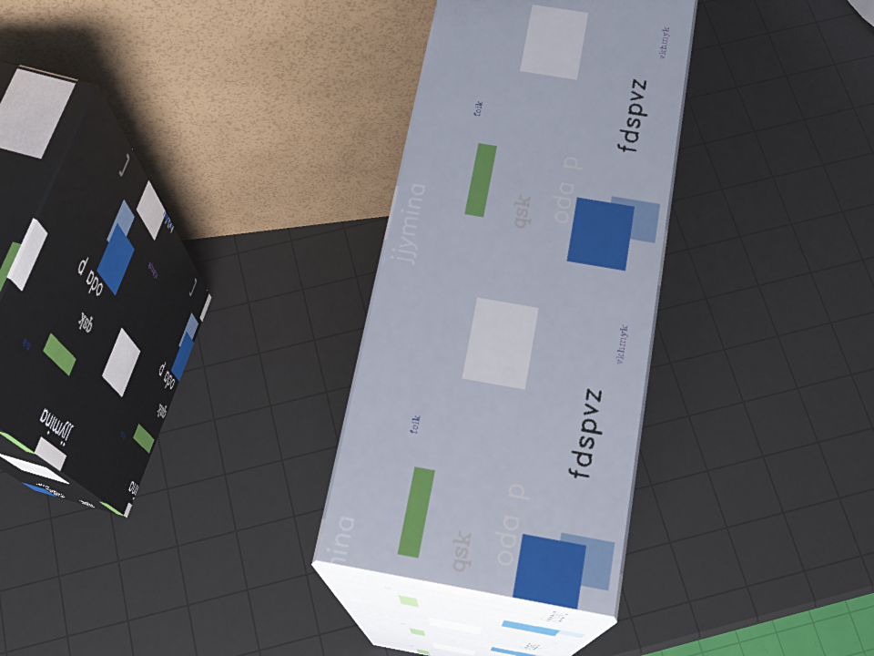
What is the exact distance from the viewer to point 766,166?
19.92 inches

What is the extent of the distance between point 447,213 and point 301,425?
0.716 feet

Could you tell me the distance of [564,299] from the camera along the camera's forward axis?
260mm

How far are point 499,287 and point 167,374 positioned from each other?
9.14 inches

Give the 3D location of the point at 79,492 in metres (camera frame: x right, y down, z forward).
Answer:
(-0.131, 0.060, 0.419)

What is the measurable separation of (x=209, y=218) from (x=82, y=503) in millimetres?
127

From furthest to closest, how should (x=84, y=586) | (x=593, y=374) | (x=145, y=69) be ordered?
(x=84, y=586) → (x=145, y=69) → (x=593, y=374)

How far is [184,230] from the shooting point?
48.7cm

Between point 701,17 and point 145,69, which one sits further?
point 701,17

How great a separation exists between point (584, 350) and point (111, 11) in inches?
7.35

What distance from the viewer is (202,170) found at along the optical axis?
0.442m

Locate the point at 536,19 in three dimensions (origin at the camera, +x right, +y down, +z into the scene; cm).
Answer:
(2.5, -7.7, 28.6)

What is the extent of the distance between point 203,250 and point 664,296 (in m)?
0.198

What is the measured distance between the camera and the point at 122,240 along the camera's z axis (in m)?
0.377

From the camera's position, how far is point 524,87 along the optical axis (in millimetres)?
279

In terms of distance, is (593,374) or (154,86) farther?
(154,86)

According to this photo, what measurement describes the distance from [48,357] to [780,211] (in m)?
0.313

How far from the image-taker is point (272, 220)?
1.607ft

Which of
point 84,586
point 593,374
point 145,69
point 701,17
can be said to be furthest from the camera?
point 701,17

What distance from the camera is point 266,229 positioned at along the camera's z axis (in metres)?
0.496

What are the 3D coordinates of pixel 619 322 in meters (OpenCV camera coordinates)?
(0.041, -0.001, 0.258)

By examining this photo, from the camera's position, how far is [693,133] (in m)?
0.512

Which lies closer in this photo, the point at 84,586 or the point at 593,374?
the point at 593,374
